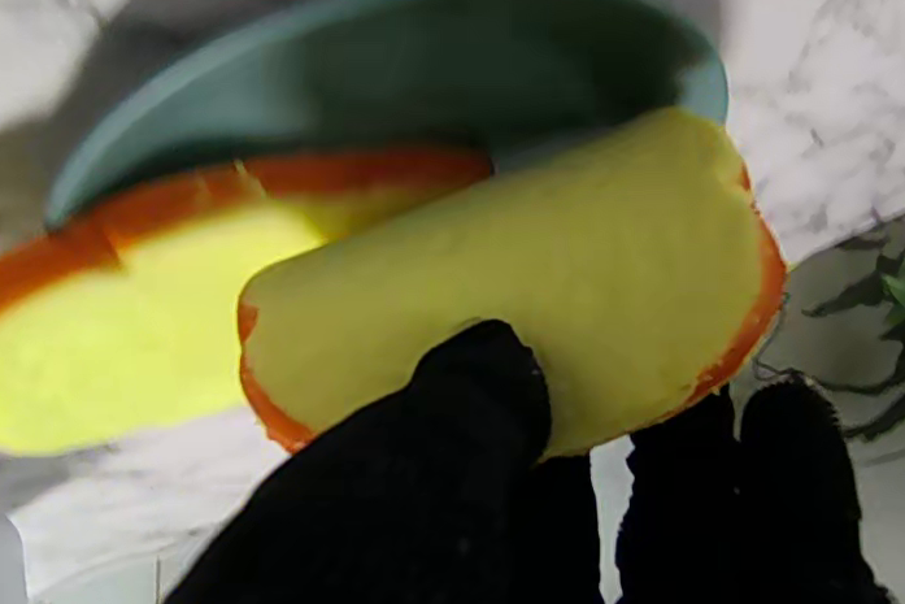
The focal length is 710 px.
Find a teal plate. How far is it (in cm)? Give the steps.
Location: (503, 60)
Edges: (100, 123), (705, 38)
Span in pixels = sqrt((705 - 100)^2 + (123 - 38)^2) = 611 px
Real span ≈ 12.1 cm
Depth = focal length * real span / span in pixels = 710 * 12.1 / 611 = 14.1 cm
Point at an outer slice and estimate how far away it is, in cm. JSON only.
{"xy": [607, 248], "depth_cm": 11.9}
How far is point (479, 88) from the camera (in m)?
0.160
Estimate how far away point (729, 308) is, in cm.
11.5
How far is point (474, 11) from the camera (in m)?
0.135
